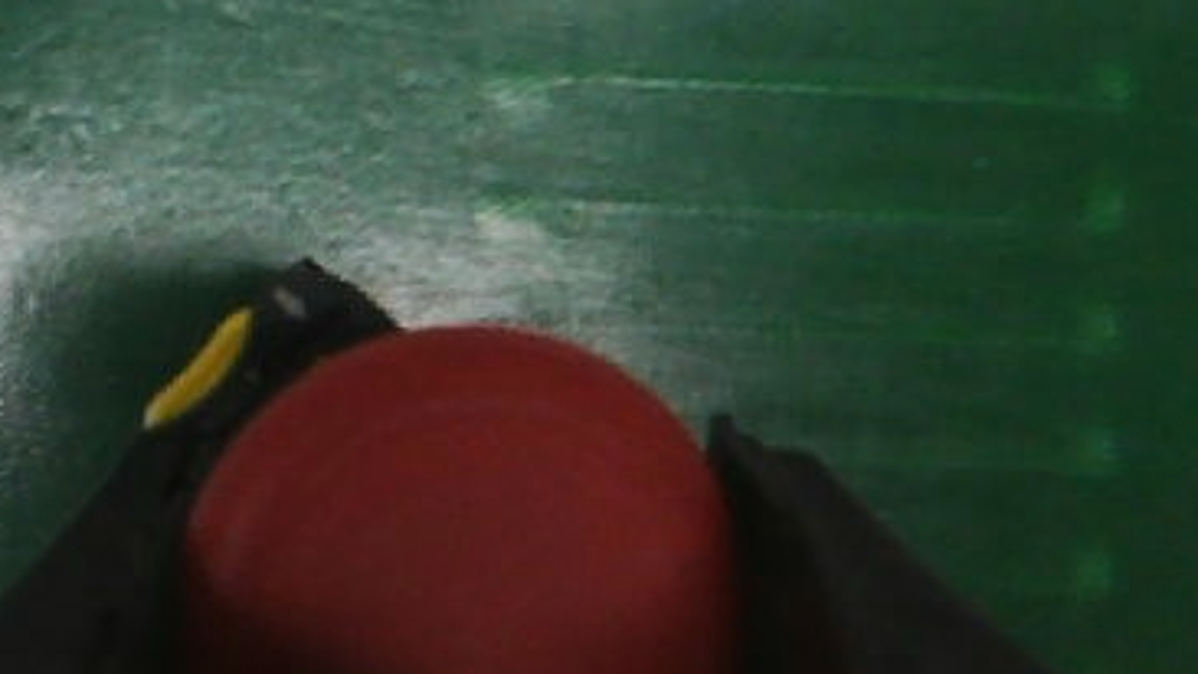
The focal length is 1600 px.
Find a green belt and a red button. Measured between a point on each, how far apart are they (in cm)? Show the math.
Green belt: at (875, 230), depth ≈ 19.3 cm
Red button: at (456, 623), depth ≈ 10.3 cm
Difference in the image plane ≈ 5.5 cm
Depth difference = 19.3 - 10.3 = 9.0 cm
Distance = sqrt(difference in the image plane^2 + depth difference^2) = sqrt(5.5^2 + 9.0^2) = 10.5 cm
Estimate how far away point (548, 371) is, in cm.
11.4
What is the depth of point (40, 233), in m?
0.179
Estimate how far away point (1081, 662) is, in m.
0.191
